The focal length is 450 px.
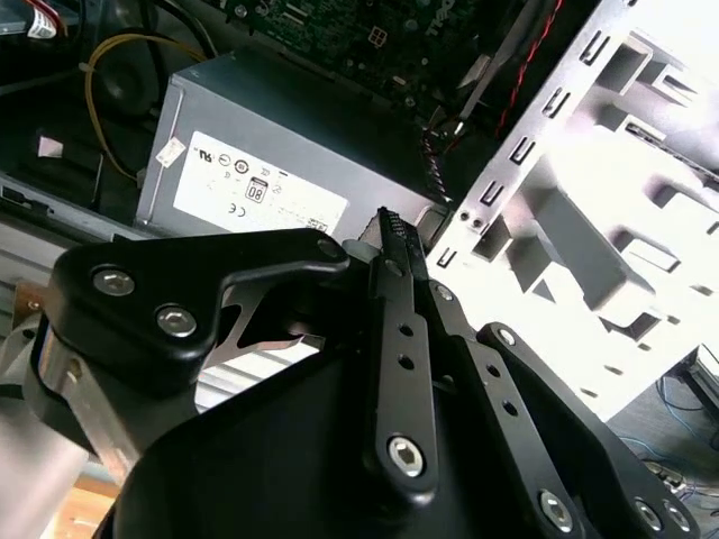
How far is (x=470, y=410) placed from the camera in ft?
0.285

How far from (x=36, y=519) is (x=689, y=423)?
2.052m

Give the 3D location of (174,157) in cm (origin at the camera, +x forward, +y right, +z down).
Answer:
(20.8, -8.6, -5.1)

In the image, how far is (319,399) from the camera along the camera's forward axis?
0.078 metres

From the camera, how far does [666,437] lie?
1.729 m

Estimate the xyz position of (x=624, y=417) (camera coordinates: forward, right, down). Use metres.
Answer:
(1.668, 1.007, 0.573)

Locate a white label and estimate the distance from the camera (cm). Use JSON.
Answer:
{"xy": [249, 186], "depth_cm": 21.4}

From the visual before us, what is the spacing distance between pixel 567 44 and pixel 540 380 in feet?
0.445

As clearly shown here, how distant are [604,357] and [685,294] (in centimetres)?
9.9

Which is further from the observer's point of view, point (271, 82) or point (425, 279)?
point (271, 82)

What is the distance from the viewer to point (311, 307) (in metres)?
0.113

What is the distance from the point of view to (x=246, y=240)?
0.104m

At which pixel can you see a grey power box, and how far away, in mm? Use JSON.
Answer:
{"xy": [338, 135], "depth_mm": 230}

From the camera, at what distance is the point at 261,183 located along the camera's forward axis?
0.698ft

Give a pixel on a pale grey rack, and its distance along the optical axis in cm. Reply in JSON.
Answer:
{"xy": [595, 236], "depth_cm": 29.7}

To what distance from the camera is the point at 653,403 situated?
1.626m

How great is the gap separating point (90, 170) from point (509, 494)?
231 mm

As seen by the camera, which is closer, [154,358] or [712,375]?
[154,358]

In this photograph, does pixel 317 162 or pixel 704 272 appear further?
pixel 704 272

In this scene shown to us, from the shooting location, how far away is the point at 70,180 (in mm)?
218
